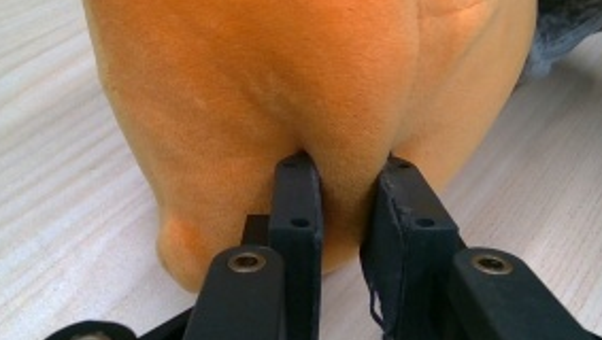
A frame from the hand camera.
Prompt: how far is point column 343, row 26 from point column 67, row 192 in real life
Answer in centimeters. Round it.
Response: 12 centimetres.

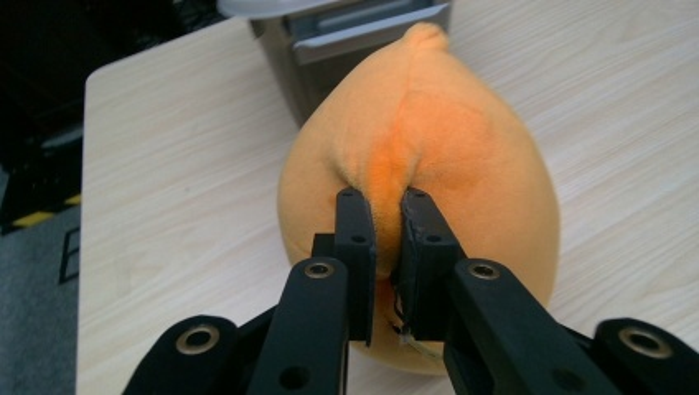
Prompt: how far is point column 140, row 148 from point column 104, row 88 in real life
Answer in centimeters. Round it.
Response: 16 centimetres.

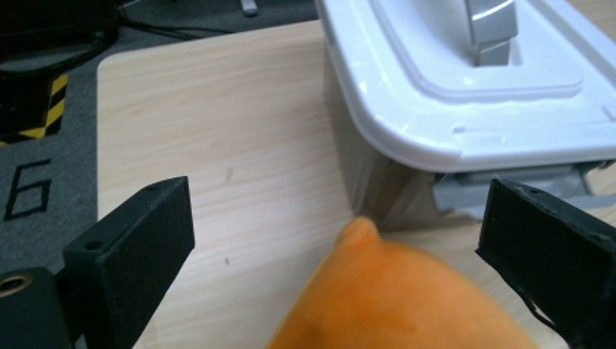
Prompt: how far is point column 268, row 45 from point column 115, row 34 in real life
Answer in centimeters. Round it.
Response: 144 centimetres.

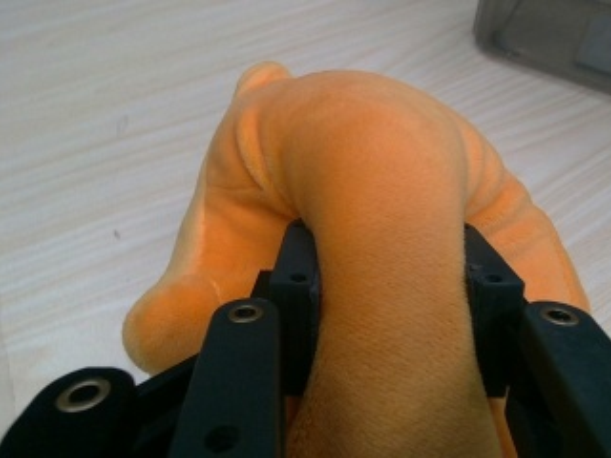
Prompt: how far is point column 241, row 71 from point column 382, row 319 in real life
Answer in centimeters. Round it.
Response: 25 centimetres.

